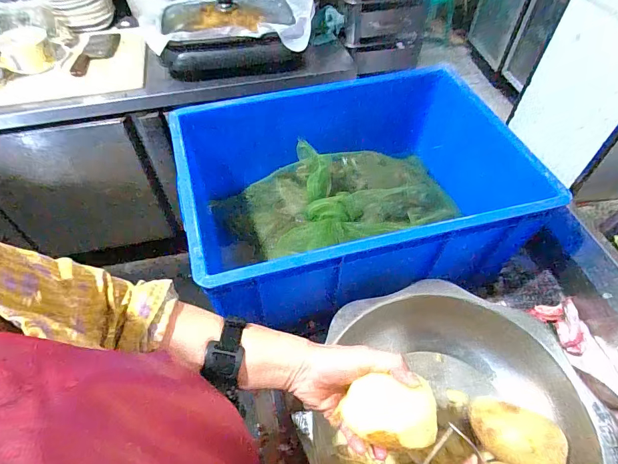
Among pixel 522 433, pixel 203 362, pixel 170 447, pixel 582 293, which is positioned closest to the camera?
pixel 170 447

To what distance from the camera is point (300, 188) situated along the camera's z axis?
738 millimetres

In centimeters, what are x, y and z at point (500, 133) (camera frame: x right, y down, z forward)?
(37.2, -19.1, 73.5)

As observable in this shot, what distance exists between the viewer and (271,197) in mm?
746

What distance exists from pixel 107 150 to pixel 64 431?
1158 millimetres

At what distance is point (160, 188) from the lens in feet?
4.39

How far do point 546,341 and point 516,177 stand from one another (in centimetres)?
41.3

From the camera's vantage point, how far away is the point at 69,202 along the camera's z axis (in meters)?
1.27

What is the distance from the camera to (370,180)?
30.98 inches

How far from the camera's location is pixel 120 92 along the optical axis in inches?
42.10

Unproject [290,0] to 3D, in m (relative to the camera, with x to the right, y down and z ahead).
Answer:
(-0.060, -0.773, 1.268)

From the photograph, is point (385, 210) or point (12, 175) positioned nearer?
point (385, 210)

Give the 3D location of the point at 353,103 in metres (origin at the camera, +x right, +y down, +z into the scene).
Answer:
(0.086, -0.244, 0.725)

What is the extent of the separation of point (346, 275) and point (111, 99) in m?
0.94

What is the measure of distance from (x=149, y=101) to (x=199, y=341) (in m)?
0.92

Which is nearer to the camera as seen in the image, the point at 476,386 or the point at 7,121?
the point at 476,386

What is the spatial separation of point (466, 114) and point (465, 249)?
327 millimetres

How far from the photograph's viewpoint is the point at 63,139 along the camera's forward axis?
1.11m

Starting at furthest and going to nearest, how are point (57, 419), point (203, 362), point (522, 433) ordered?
point (522, 433), point (203, 362), point (57, 419)

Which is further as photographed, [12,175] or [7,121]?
[12,175]

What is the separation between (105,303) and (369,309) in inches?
13.26

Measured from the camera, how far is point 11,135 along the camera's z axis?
106.4cm

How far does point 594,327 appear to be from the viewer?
2.030 feet
